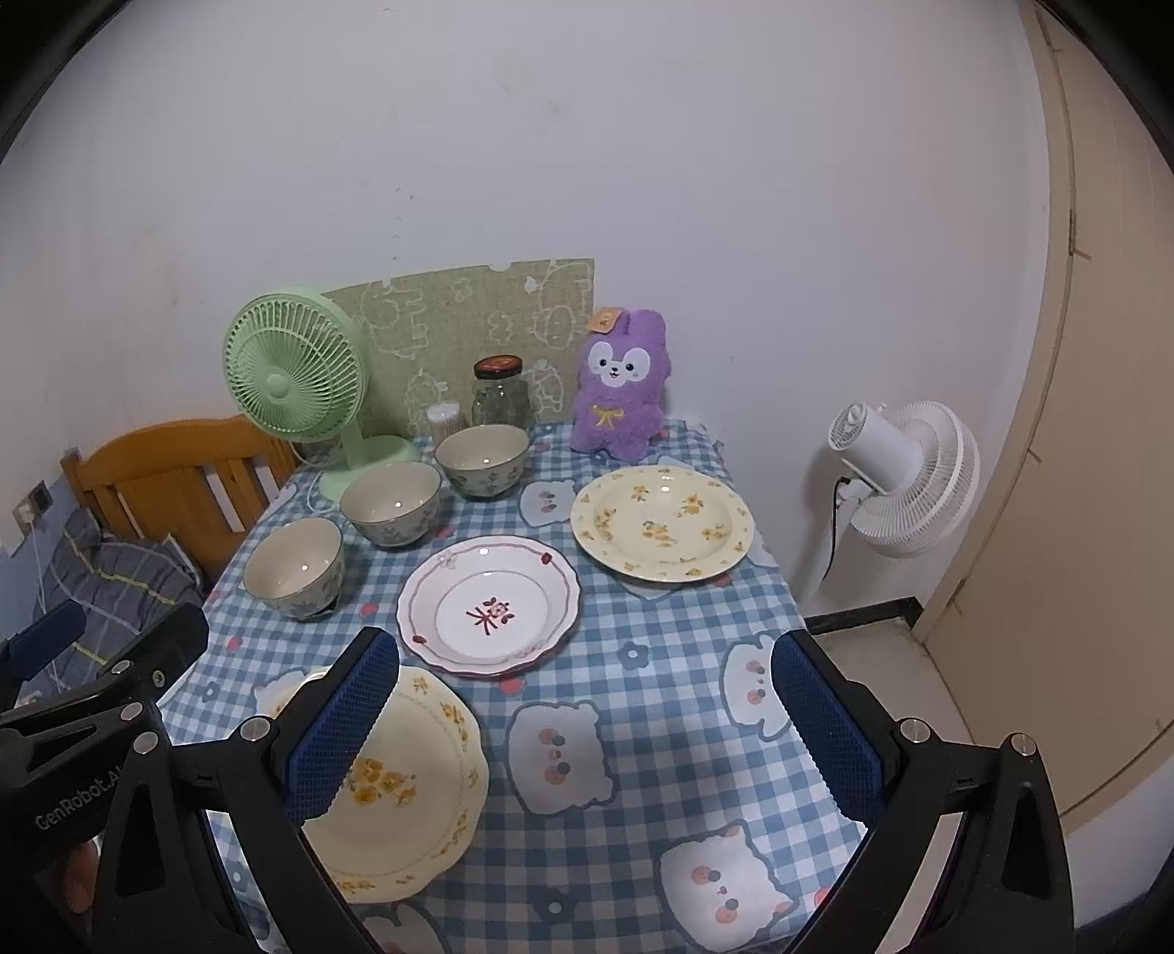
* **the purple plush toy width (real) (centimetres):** 12.3
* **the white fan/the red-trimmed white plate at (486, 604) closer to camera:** red-trimmed white plate
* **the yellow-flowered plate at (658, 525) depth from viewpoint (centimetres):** 53.5
